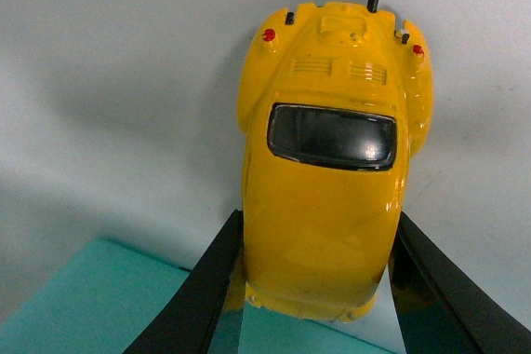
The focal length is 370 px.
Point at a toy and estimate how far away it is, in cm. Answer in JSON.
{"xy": [326, 177], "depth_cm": 7.6}
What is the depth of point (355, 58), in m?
0.078
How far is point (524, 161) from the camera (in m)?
0.105
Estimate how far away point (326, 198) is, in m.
0.076
